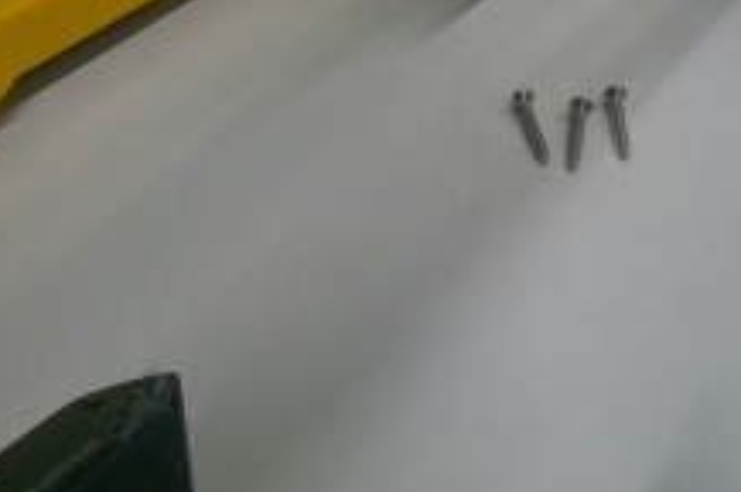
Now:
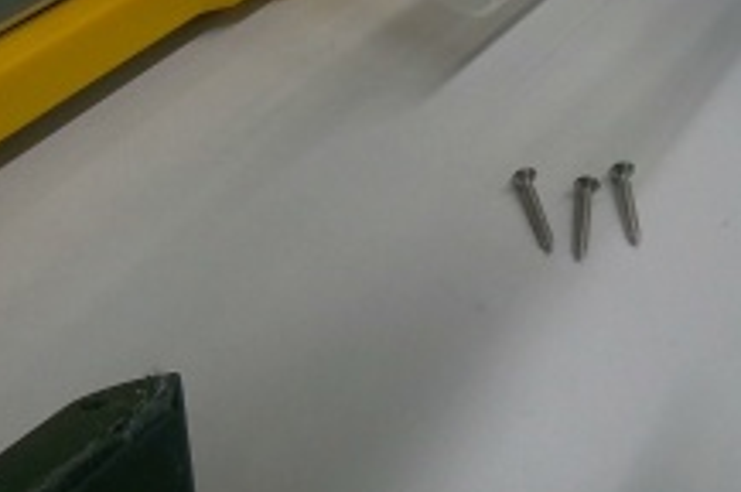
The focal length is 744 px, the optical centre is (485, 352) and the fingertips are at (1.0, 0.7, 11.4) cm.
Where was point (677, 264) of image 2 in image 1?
[667, 180]
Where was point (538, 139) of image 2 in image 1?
[537, 69]
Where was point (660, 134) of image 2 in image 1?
[653, 68]
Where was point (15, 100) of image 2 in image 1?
[61, 21]
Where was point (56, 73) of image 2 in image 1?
out of view
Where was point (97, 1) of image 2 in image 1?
out of view
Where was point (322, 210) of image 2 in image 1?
[334, 127]
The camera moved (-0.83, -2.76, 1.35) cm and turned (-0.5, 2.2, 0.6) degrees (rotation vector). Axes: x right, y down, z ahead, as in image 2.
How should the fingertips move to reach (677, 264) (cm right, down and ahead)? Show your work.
In image 1: (667, 180)
Lens distortion: small
With the camera's turn undone = (667, 180) rotated by (0.5, -2.2, -0.6) degrees = (636, 173)
Disparity in y = 173 − 264 = -91 px
Pixels from centre = 173 − 352 = -179 px
Depth = (focal length × move down − pixels from centre × move ahead) ÷ disparity = (744 × (-2.76) − (-179) × 1.35) ÷ (-91) = (-2053.44 − (-241.65)) ÷ (-91) = -1811.79 ÷ (-91) = 19.9 cm
Right of the camera = (x − centre x) × depth ÷ focal length = (677 − 485) × 19.9 ÷ 744 = 5.1 cm
Down from the camera = (y − centre y) × depth ÷ focal length = (264 − 352) × 19.9 ÷ 744 = -2.4 cm
From the fingertips = (right, down, depth) − fingertips = (5.1, -2.4, 19.9) − (1.0, 0.7, 11.4) = (4.1, -3.1, 8.5) cm
Between the fingers? no
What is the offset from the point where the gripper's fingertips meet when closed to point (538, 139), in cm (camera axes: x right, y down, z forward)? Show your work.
In image 1: (537, 69)
Lens distortion: small
With the camera's turn undone = (537, 69) rotated by (0.5, -2.2, -0.6) degrees = (505, 62)
Disparity in y = 62 − 139 = -77 px
Pixels from centre = 62 − 352 = -290 px
Depth = (focal length × move down − pixels from centre × move ahead) ÷ disparity = (744 × (-2.76) − (-290) × 1.35) ÷ (-77) = (-2053.44 − (-391.5)) ÷ (-77) = -1661.94 ÷ (-77) = 21.6 cm
Right of the camera = (x − centre x) × depth ÷ focal length = (538 − 485) × 21.6 ÷ 744 = 1.5 cm
Down from the camera = (y − centre y) × depth ÷ focal length = (139 − 352) × 21.6 ÷ 744 = -6.2 cm
From the fingertips = (right, down, depth) − fingertips = (1.5, -6.2, 21.6) − (1.0, 0.7, 11.4) = (0.5, -6.9, 10.2) cm
Between the fingers? no
